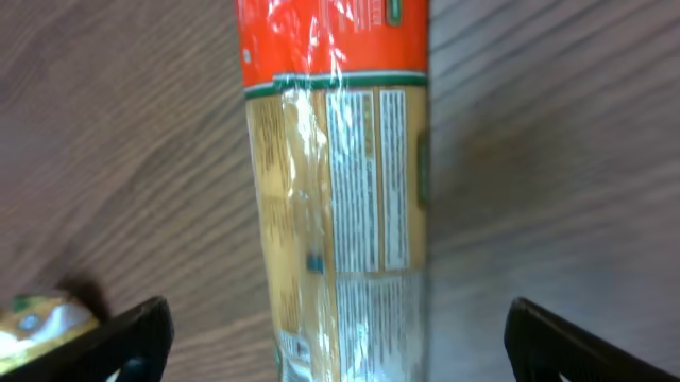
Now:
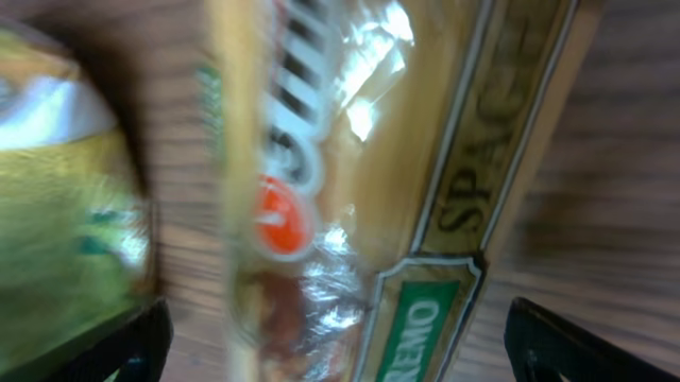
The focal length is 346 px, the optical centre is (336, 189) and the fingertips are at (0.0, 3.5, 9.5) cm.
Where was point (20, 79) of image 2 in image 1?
[44, 313]
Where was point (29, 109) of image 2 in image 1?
[47, 323]
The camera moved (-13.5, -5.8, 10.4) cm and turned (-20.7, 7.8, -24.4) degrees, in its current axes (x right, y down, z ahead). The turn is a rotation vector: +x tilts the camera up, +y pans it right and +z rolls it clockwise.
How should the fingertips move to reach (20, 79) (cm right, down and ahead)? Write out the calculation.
In image 1: (44, 313)
Lens distortion: too large to triangulate
Depth by eye ≈ 10.5 cm
Right of the camera = (x − centre x) × depth / focal length = (20 − 336) × 10.5 / 346 = -9.6 cm
Down from the camera = (y − centre y) × depth / focal length = (79 − 189) × 10.5 / 346 = -3.3 cm
From the fingertips = (right, down, depth) − fingertips = (-9.6, -3.3, 10.5) − (0.0, 3.5, 9.5) = (-9.6, -6.8, 1.0) cm
Is that point where the fingertips would close? no
